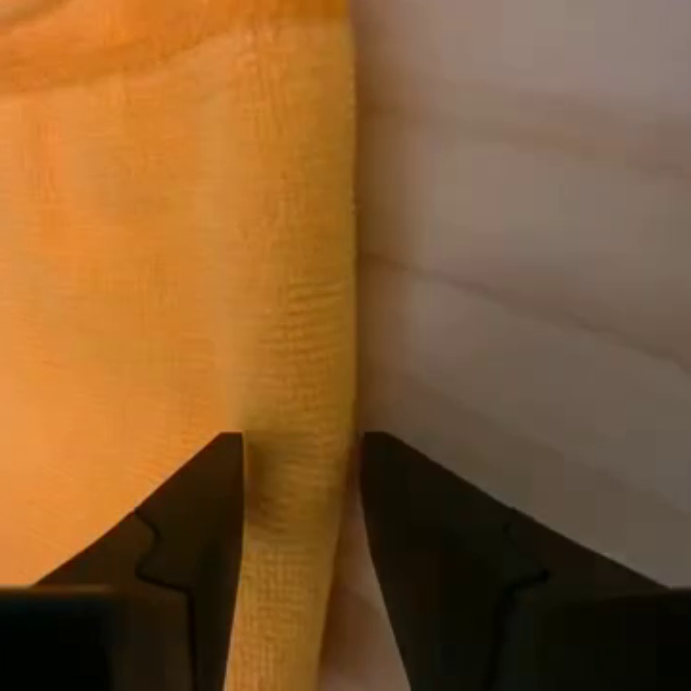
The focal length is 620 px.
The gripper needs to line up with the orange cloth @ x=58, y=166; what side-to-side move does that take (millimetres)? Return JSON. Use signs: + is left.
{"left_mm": 54}
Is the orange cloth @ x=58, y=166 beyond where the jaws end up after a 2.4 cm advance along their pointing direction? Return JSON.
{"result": true}
